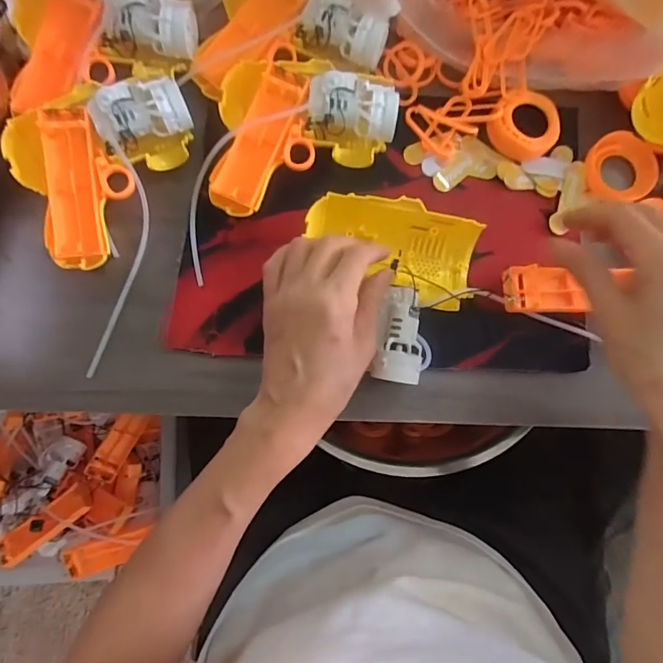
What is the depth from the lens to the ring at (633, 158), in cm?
37.4
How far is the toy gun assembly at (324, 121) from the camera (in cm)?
34.3
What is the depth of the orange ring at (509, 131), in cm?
36.9
